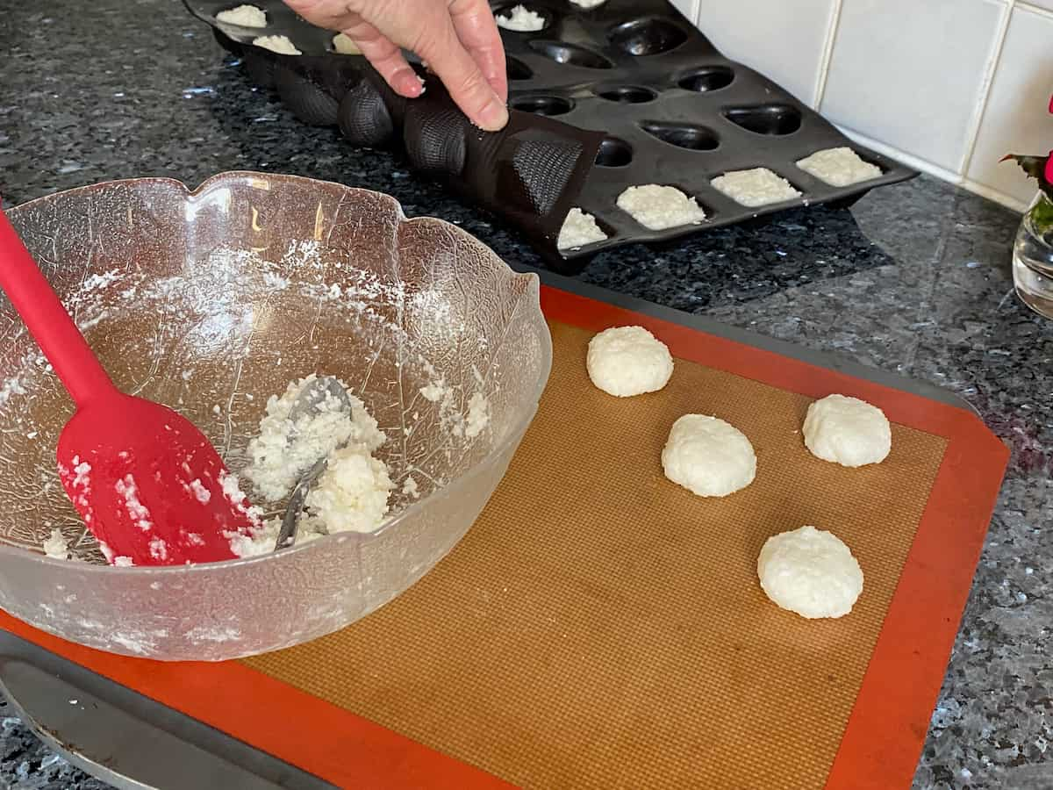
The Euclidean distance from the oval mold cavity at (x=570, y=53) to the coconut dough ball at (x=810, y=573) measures 18 inches.
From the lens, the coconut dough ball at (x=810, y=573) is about 25 inches away.
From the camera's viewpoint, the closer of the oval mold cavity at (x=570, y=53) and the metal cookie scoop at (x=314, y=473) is the metal cookie scoop.
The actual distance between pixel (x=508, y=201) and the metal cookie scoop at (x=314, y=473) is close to 8 inches.
